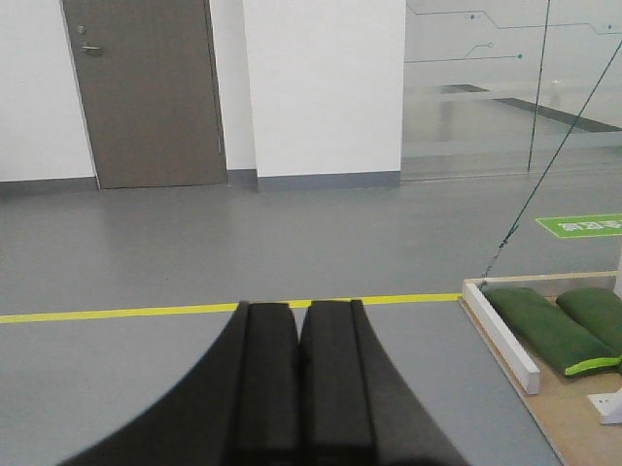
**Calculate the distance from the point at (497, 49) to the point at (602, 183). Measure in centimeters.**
107 centimeters

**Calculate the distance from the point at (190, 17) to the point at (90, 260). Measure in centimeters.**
167 centimeters

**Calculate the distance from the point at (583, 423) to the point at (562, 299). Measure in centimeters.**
57 centimeters

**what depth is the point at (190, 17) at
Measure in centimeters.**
307 centimeters

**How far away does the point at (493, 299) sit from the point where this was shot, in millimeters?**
1709 millimeters

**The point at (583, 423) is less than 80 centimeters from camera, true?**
no

